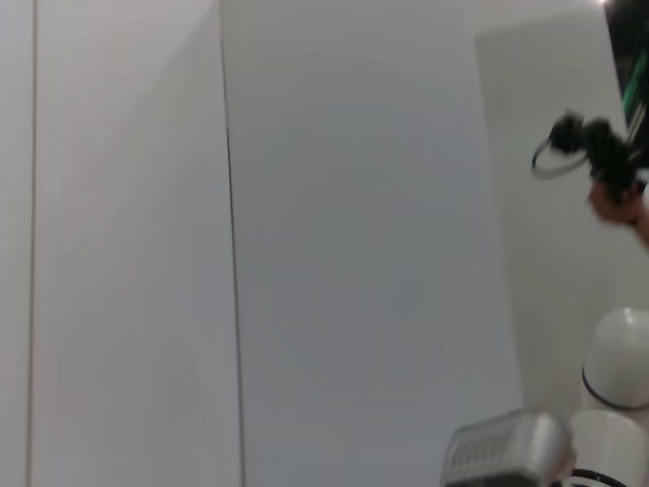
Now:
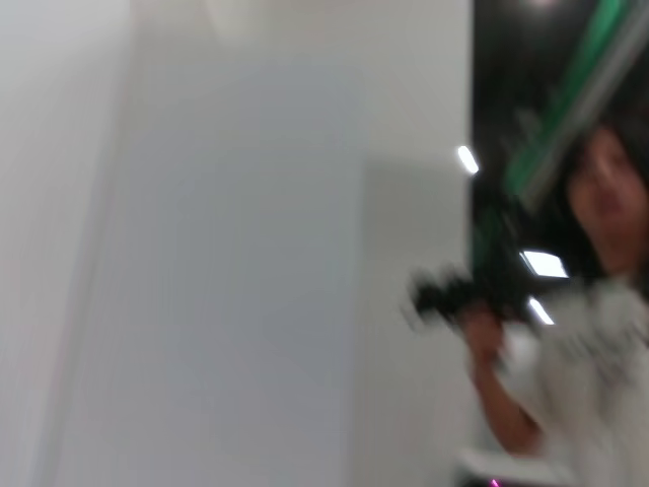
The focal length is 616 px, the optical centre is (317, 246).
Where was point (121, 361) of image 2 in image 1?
[281, 317]
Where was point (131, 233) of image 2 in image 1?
[257, 198]
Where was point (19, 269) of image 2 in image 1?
[169, 261]
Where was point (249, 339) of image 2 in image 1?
[393, 270]
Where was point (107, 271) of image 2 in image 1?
[246, 238]
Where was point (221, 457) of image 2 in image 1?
[395, 384]
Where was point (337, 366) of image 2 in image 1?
[487, 277]
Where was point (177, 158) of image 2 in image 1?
[279, 113]
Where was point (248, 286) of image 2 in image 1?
[379, 219]
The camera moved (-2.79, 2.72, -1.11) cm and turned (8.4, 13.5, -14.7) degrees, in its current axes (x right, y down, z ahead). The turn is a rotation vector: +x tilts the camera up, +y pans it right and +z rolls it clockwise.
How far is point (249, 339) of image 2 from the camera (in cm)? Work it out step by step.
Match in image 1: (393, 270)
Lens distortion: small
Corrected for the turn = (393, 270) rotated by (-8.4, -13.5, 14.7) degrees = (228, 361)
Parallax in y = 361 − 339 = 22 px
Pixels from centre = 361 − 246 = 115 px
Depth = (focal length × move down − pixels from centre × move ahead) ÷ parallax = (616 × 2.72 − 115 × (-1.11)) ÷ 22 = (1675.52 − (-127.65)) ÷ 22 = 1803.17 ÷ 22 = 82.0 cm
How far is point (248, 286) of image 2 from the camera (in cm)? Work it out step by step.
Match in image 1: (379, 219)
Lens distortion: small
Corrected for the turn = (379, 219) rotated by (-8.4, -13.5, 14.7) degrees = (228, 307)
Parallax in y = 307 − 286 = 21 px
Pixels from centre = 307 − 246 = 61 px
Depth = (focal length × move down − pixels from centre × move ahead) ÷ parallax = (616 × 2.72 − 61 × (-1.11)) ÷ 21 = (1675.52 − (-67.71)) ÷ 21 = 1743.23 ÷ 21 = 83.0 cm
